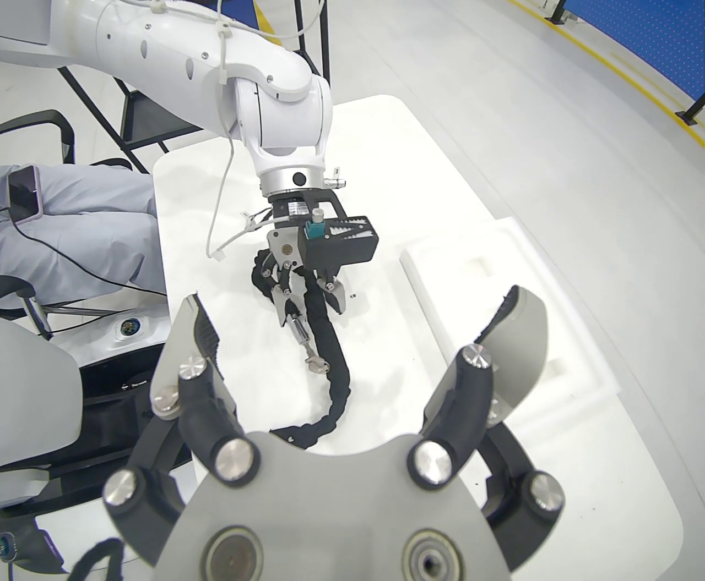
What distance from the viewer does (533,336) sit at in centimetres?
8.1

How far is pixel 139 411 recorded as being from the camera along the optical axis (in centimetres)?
65.9

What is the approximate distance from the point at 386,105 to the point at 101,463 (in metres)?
1.093

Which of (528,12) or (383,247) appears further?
(528,12)

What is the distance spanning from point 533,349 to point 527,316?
10 mm

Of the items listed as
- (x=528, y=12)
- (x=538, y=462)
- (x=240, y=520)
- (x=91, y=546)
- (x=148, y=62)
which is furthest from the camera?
(x=528, y=12)

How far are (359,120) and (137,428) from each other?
941 mm

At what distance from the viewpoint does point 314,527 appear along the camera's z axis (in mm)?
49

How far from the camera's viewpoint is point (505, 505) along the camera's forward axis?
6.4 cm

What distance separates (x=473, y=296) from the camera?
1.319 feet

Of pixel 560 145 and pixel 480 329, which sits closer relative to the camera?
pixel 480 329

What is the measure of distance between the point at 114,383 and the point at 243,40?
86.4 centimetres

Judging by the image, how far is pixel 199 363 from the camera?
0.085 meters

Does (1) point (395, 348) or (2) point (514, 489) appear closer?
(2) point (514, 489)

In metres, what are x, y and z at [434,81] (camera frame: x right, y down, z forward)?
(0.634, -1.384, 1.758)

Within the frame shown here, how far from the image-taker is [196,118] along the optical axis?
27.8 cm

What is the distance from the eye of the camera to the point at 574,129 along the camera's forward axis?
155.2cm

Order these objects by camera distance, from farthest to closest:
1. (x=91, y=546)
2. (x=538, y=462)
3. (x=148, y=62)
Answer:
(x=91, y=546) → (x=538, y=462) → (x=148, y=62)

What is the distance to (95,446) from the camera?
0.585m

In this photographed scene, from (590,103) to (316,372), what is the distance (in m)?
2.615

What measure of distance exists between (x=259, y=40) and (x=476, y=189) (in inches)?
53.75

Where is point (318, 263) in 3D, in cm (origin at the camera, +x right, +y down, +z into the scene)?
(-2.3, -1.5, 23.6)

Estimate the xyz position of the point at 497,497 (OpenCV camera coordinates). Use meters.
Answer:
(0.043, 0.061, 0.069)
